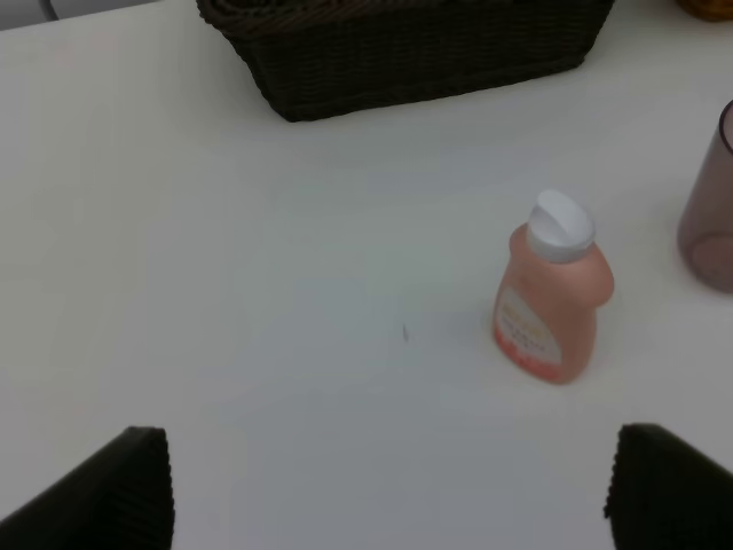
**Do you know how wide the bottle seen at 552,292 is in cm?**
4.8

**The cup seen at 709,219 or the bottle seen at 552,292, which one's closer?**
bottle

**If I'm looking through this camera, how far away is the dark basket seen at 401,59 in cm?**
46.0

